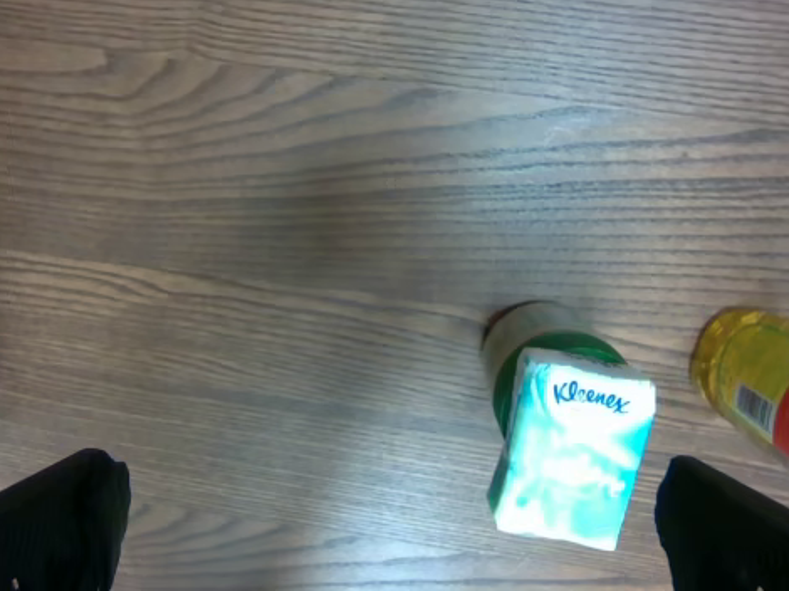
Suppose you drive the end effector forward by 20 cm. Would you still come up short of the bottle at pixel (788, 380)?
No.
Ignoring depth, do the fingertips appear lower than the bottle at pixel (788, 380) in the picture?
Yes.
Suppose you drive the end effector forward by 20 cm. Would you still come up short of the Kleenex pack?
No.
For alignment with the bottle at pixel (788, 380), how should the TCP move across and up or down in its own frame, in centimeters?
The in-plane displacement from the gripper axis to the bottle at pixel (788, 380) amounts to 18.2 cm right and 7.1 cm down.
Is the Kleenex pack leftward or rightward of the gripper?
Right, judging by the image.
